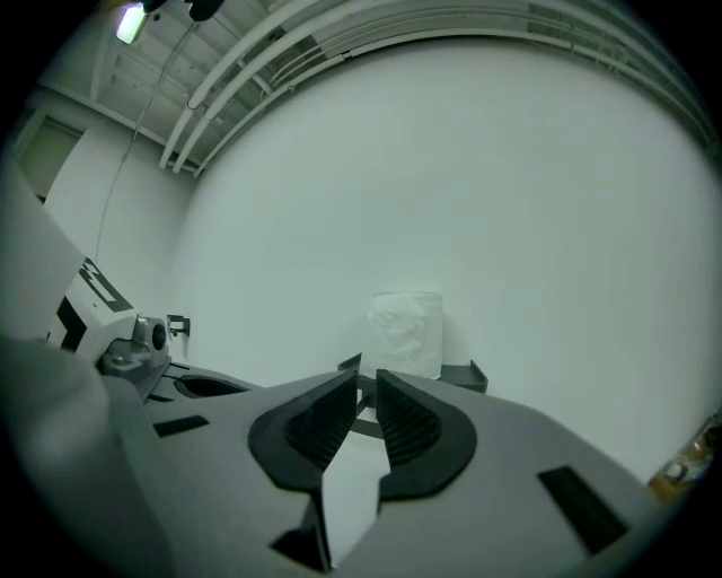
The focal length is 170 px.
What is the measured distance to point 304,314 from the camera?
0.34 m

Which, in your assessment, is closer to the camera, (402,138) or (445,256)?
(445,256)

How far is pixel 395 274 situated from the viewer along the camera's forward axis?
271mm

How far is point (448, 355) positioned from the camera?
0.22 m

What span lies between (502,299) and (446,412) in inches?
8.81

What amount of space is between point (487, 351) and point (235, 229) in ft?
2.62

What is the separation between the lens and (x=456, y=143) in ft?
0.83

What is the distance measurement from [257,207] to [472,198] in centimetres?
60.7

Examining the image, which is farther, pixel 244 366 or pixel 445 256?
pixel 244 366

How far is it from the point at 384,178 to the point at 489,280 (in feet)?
0.88

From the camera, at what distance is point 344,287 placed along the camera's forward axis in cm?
30.6

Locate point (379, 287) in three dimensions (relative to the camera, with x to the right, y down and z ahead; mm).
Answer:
(29, 0, 278)

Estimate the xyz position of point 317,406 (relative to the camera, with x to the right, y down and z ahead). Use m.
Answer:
(-0.018, 0.049, 0.060)

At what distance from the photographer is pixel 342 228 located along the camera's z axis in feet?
1.08

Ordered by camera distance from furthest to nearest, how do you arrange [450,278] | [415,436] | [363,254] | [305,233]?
[305,233] → [363,254] → [450,278] → [415,436]

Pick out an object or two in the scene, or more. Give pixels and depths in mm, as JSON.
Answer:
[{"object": "roll", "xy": [406, 332], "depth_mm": 166}]

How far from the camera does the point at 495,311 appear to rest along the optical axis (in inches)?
8.03

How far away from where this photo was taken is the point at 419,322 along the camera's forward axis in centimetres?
16.3
